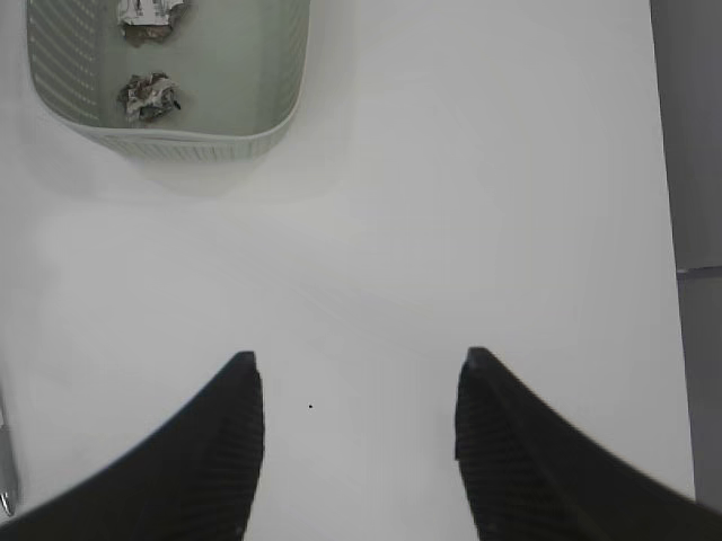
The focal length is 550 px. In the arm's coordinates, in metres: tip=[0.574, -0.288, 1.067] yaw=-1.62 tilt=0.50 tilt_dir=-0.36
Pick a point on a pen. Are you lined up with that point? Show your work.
Pen: pixel (8, 473)
Going straight down, the gripper lands at: (287, 302)
Offset right in the picture: about -0.176 m
Offset up in the picture: about -0.105 m
Picture right, in the arm's axes = (cos(yaw), sin(yaw)) = (cos(-1.62), sin(-1.62)) = (-0.049, -0.999)
Picture up, in the arm's axes = (-sin(yaw), cos(yaw)) = (0.999, -0.049)
Move = offset right * picture right + offset up * picture up = -0.176 * (-0.049, -0.999) + (-0.105) * (0.999, -0.049) = (-0.096, 0.181) m
Goal = tip + move = (0.574, -0.288) + (-0.096, 0.181) = (0.478, -0.107) m
Length of the move = sqrt((-0.096)^2 + 0.181^2) = 0.205 m
Lined up (within 0.02 m)? 0.205 >= 0.02, so no
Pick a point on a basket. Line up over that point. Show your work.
Basket: pixel (234, 53)
Going straight down, the gripper lands at: (287, 302)
Offset right in the picture: about -0.038 m
Offset up in the picture: about 0.186 m
Picture right, in the arm's axes = (cos(yaw), sin(yaw)) = (cos(-1.62), sin(-1.62)) = (-0.049, -0.999)
Picture up, in the arm's axes = (-sin(yaw), cos(yaw)) = (0.999, -0.049)
Move = offset right * picture right + offset up * picture up = -0.038 * (-0.049, -0.999) + 0.186 * (0.999, -0.049) = (0.188, 0.029) m
Goal = tip + move = (0.574, -0.288) + (0.188, 0.029) = (0.762, -0.259) m
Length of the move = sqrt(0.188^2 + 0.029^2) = 0.190 m
Already lined up (within 0.02 m)? 0.190 >= 0.02, so no
